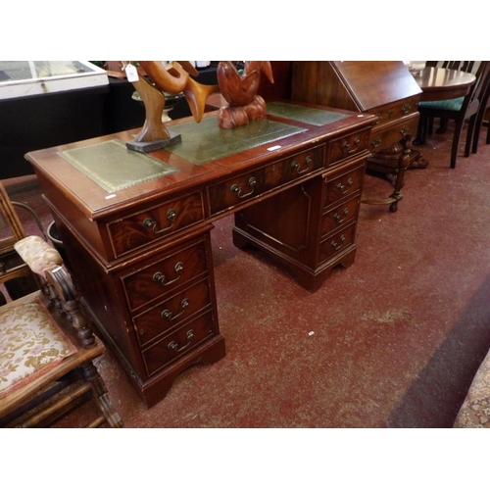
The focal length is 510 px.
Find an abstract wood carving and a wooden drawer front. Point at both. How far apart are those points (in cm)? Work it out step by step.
Abstract wood carving: pixel (156, 100), depth ~ 182.5 cm
Wooden drawer front: pixel (264, 179), depth ~ 189.8 cm
Gap in the image plane ~ 47.8 cm
Depth gap = 189.8 - 182.5 = 7.3 cm
Total distance = sqrt(gap in the image plane**2 + depth gap**2) = sqrt(47.8**2 + 7.3**2) = 48.4 cm
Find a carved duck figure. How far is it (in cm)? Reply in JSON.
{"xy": [241, 93], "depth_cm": 205.6}
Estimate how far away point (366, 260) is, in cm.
278.9
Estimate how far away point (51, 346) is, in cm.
162.7
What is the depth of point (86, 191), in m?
1.60
